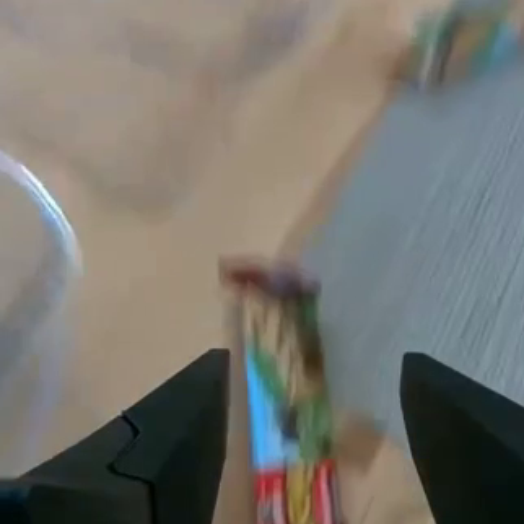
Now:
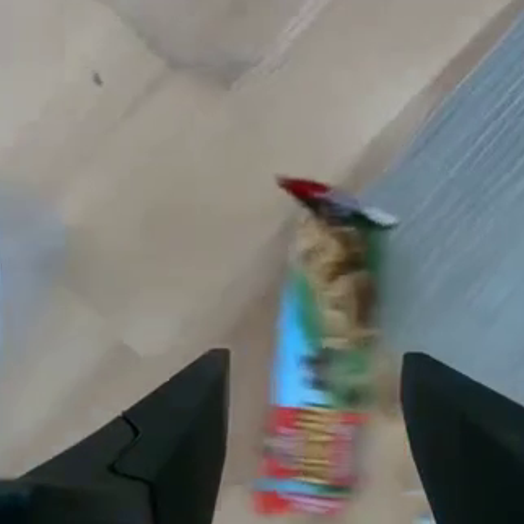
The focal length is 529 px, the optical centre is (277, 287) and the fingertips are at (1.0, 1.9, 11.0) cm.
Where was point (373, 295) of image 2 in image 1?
[317, 353]
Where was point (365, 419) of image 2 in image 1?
[337, 466]
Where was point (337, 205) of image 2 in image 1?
[273, 285]
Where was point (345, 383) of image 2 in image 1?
[314, 433]
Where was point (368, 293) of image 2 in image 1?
[313, 352]
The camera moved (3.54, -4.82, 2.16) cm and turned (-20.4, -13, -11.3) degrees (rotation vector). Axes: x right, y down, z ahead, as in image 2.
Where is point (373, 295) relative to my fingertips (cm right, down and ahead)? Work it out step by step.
Match in image 1: (317, 353)
Lens distortion: small
With the camera's turn undone = (317, 353) rotated by (20.4, 13, 11.3) degrees = (449, 181)
Shift in y = 181 - 295 = -114 px
Pixels from centre = 181 - 287 = -106 px
Depth = (focal length * move down - pixels from centre * move ahead) / shift = (529 * (-4.82) - (-106) * 2.16) / (-114) = (-2549.78 - (-228.96)) / (-114) = -2320.82 / (-114) = 20.4 cm
Right of the camera = (x - centre x) * depth / focal length = (373 - 277) * 20.4 / 529 = 3.7 cm
Down from the camera = (y - centre y) * depth / focal length = (295 - 287) * 20.4 / 529 = 0.3 cm
Offset = (right, down, depth) - fingertips = (3.7, 0.3, 20.4) - (1.0, 1.9, 11.0) = (2.7, -1.6, 9.4) cm
Would closing now pinch that exact spot? no
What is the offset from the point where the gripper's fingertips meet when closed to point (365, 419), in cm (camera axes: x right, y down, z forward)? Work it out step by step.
Match in image 1: (337, 466)
Lens distortion: small
With the camera's turn undone = (337, 466) rotated by (20.4, 13, 11.3) degrees = (439, 295)
Shift in y = 295 - 419 = -124 px
Pixels from centre = 295 - 287 = 8 px
Depth = (focal length * move down - pixels from centre * move ahead) / shift = (529 * (-4.82) - 8 * 2.16) / (-124) = (-2549.78 - 17.28) / (-124) = -2567.06 / (-124) = 20.7 cm
Right of the camera = (x - centre x) * depth / focal length = (365 - 277) * 20.7 / 529 = 3.4 cm
Down from the camera = (y - centre y) * depth / focal length = (419 - 287) * 20.7 / 529 = 5.2 cm
Offset = (right, down, depth) - fingertips = (3.4, 5.2, 20.7) - (1.0, 1.9, 11.0) = (2.4, 3.3, 9.7) cm
Would closing now pinch that exact spot? no
